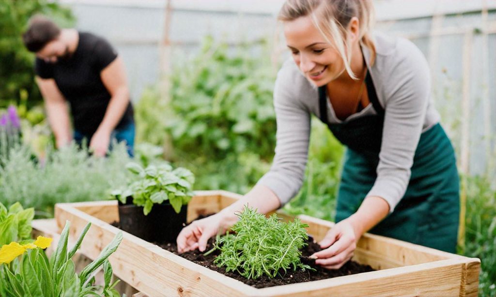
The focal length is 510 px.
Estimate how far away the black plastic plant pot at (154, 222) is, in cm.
190.9
